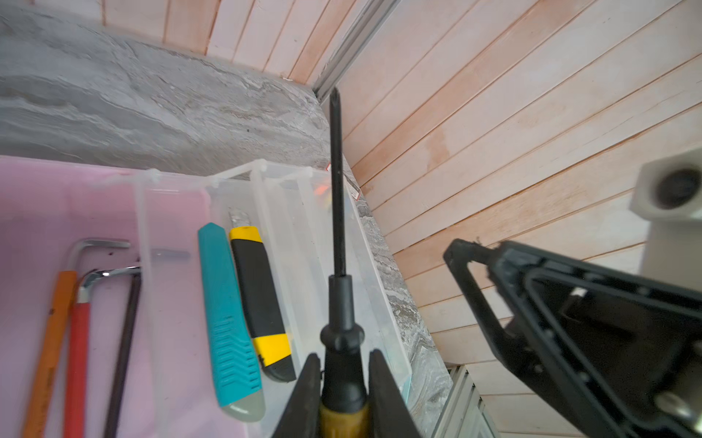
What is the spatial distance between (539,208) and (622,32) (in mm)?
248

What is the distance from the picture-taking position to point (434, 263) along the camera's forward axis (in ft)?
1.887

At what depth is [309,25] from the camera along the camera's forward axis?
1.656 ft

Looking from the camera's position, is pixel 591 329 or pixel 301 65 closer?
pixel 591 329

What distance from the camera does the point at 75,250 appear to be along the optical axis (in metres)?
0.221

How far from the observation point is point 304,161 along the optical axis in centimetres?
48.5

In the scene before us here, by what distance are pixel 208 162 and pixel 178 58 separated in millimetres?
180

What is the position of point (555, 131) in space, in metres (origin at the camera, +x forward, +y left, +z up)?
(0.408, -0.353, 0.147)

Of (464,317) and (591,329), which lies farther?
(464,317)

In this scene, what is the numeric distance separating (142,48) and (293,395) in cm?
48.3

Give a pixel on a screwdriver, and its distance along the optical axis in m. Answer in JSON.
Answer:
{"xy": [337, 212], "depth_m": 0.107}

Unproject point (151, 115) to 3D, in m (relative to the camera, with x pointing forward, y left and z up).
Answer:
(0.322, 0.252, 0.136)

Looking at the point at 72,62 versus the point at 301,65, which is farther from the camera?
the point at 301,65

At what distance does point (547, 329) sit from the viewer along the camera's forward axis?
9.7cm

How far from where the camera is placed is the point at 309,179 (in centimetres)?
28.4

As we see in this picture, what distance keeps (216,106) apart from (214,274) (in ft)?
0.990

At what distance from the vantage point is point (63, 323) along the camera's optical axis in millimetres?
195

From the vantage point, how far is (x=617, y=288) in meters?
0.097
